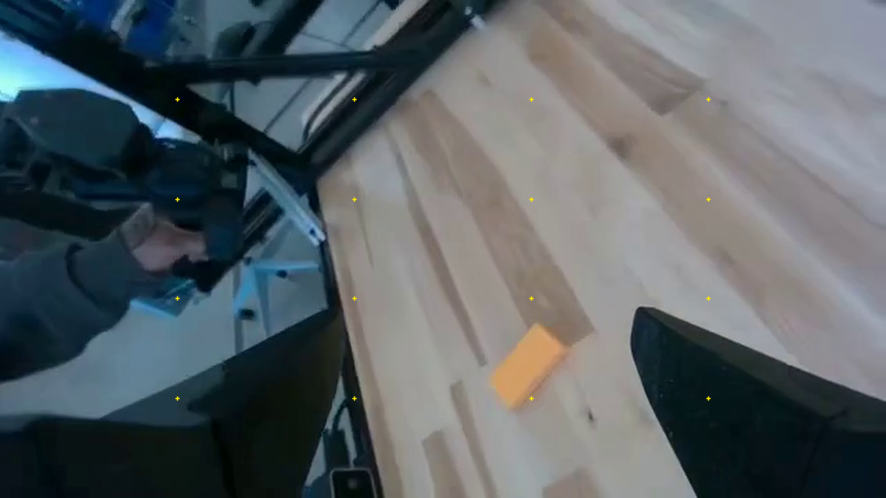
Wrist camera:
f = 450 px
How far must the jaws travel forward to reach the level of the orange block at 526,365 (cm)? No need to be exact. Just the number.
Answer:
18
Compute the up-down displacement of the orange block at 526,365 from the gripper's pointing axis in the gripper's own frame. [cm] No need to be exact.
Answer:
down 14
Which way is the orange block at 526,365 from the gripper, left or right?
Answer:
right
